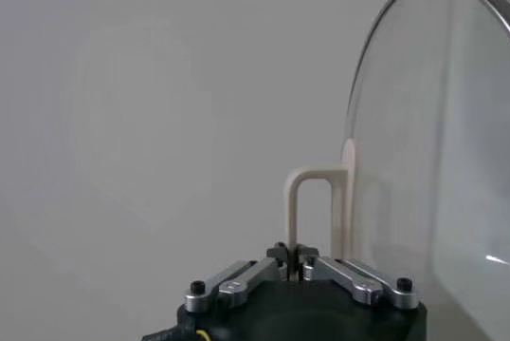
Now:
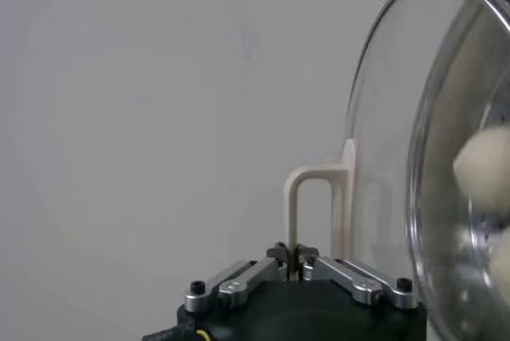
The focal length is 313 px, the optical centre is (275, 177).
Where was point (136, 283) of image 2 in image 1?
[83, 116]
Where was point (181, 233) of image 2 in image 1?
[119, 55]
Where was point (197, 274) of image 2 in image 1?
[142, 97]
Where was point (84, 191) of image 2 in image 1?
[12, 25]
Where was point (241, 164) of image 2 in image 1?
out of view
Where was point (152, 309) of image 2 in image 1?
[103, 140]
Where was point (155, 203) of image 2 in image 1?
[88, 27]
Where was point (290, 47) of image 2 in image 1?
out of view
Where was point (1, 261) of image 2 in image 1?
out of view
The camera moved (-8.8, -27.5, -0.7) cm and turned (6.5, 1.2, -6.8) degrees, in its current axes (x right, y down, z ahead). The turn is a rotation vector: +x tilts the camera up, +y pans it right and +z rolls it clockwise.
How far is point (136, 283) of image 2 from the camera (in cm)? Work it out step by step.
Same point in image 1: (83, 116)
Lens distortion: small
Corrected for the turn = (83, 116) rotated by (-6.5, -1.2, 6.8) degrees = (84, 129)
Disparity in y = 129 - 283 = -154 px
Pixels from centre = 129 - 177 = -48 px
Depth = (focal length * move down - pixels from centre * move ahead) / disparity = (313 * (-27.5) - (-48) * (-0.7)) / (-154) = (-8607.5 - 33.6) / (-154) = -8641.1 / (-154) = 56.1 cm
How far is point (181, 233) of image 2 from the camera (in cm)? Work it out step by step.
Same point in image 1: (119, 55)
Lens distortion: small
Corrected for the turn = (119, 55) rotated by (-6.5, -1.2, 6.8) degrees = (130, 76)
Disparity in y = 76 - 233 = -157 px
Pixels from centre = 76 - 177 = -101 px
Depth = (focal length * move down - pixels from centre * move ahead) / disparity = (313 * (-27.5) - (-101) * (-0.7)) / (-157) = (-8607.5 - 70.7) / (-157) = -8678.2 / (-157) = 55.3 cm
